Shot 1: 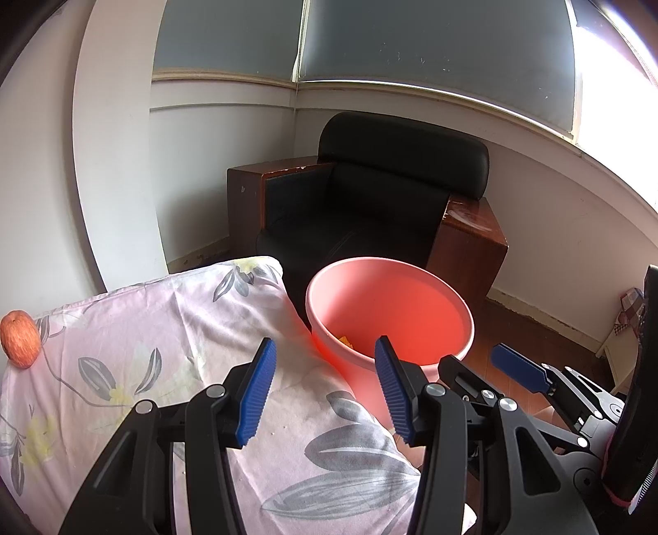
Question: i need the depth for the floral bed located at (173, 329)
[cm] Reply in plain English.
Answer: The z-distance from the camera to the floral bed located at (173, 329) is 27.7 cm.

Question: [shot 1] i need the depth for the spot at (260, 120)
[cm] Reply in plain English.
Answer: The spot at (260, 120) has a depth from the camera of 117.8 cm.

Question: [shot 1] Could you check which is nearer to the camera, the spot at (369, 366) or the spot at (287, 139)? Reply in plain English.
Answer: From the camera's viewpoint, the closer of the spot at (369, 366) and the spot at (287, 139) is the spot at (369, 366).

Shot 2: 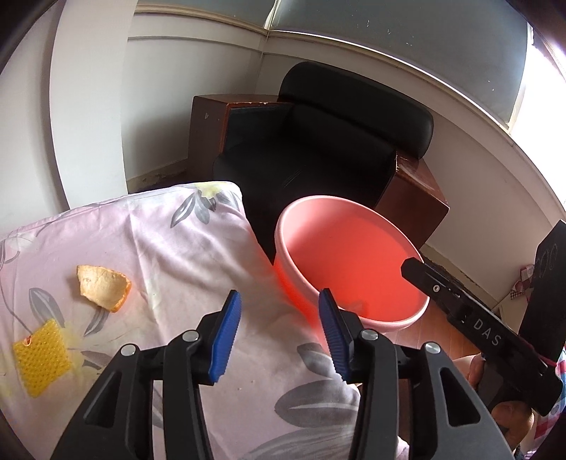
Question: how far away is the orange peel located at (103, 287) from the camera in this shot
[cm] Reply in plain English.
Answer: The orange peel located at (103, 287) is at a depth of 16.4 cm.

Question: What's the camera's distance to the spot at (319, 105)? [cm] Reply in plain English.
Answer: From the viewpoint of this photo, the spot at (319, 105) is 91.1 cm away.

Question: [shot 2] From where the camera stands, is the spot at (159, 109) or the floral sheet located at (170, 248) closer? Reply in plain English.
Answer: Between the spot at (159, 109) and the floral sheet located at (170, 248), the one that comes first in depth is the floral sheet located at (170, 248).

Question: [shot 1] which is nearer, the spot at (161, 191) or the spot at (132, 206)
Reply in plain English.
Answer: Between the spot at (132, 206) and the spot at (161, 191), the nearer to the camera turns out to be the spot at (132, 206).

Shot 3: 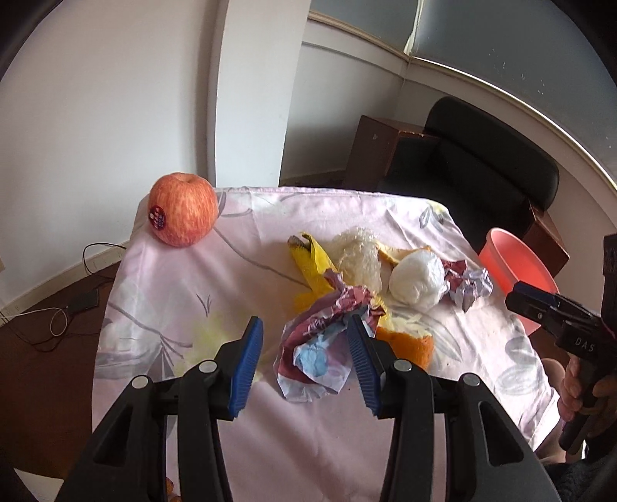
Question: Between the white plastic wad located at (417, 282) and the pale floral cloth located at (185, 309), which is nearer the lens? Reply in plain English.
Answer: Of the pale floral cloth located at (185, 309) and the white plastic wad located at (417, 282), the lower depth value goes to the pale floral cloth.

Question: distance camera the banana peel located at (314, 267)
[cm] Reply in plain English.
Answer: The camera is separated from the banana peel located at (314, 267) by 20.8 cm.

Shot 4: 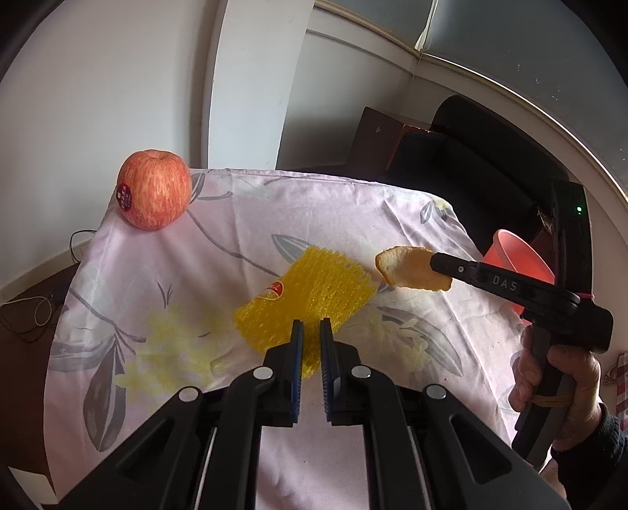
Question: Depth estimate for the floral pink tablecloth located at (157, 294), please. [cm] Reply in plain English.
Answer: The estimated depth of the floral pink tablecloth located at (157, 294) from the camera is 16.2 cm.

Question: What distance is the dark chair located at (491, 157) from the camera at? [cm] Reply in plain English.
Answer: The dark chair located at (491, 157) has a depth from the camera of 82.9 cm.

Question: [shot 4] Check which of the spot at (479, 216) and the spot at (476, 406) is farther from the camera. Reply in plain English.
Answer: Of the spot at (479, 216) and the spot at (476, 406), the one sitting further away is the spot at (479, 216).

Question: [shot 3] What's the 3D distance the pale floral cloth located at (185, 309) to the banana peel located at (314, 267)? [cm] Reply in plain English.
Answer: The direct distance between the pale floral cloth located at (185, 309) and the banana peel located at (314, 267) works out to 12.3 cm.

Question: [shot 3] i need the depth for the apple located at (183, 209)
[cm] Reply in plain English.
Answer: Relative to the camera, the apple located at (183, 209) sits at a depth of 20.5 cm.

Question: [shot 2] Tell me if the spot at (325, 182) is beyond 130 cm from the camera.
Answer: no

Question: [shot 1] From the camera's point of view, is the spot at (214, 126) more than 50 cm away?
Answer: yes

